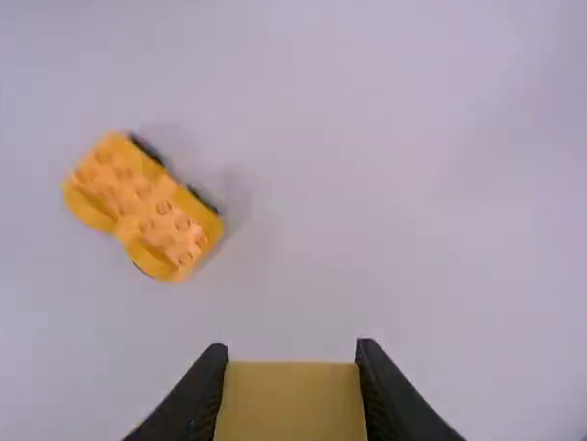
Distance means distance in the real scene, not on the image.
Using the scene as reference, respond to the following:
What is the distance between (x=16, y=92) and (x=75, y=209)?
0.092 metres

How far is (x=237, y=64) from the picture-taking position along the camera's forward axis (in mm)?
260

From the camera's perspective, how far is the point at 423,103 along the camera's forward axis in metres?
0.282

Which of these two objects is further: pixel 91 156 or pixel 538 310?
pixel 538 310

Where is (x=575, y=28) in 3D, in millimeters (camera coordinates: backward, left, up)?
(-297, -223, 152)

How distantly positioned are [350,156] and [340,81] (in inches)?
2.15

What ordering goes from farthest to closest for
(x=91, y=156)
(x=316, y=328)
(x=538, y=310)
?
(x=538, y=310), (x=316, y=328), (x=91, y=156)

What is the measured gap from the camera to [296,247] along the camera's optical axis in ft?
0.903

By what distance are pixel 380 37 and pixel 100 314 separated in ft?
0.919

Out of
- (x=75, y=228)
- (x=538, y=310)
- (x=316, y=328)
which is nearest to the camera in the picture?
(x=75, y=228)

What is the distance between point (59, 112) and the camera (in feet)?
0.804

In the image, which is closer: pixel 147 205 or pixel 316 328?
pixel 147 205

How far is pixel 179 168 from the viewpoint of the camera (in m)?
0.259

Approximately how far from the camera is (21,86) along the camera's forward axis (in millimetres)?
241

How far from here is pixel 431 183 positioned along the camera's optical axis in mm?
287

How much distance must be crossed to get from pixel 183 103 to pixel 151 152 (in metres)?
0.040

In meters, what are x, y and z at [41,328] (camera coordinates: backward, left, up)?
(-0.253, 0.172, -0.073)

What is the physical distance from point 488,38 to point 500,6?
0.026 metres

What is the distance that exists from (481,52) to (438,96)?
0.049m

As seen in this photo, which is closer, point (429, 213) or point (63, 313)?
point (63, 313)

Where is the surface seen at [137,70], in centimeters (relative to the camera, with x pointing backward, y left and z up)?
(-25.0, 10.4, 10.0)

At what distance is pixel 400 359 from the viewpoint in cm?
29.4

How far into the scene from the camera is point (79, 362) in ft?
0.847
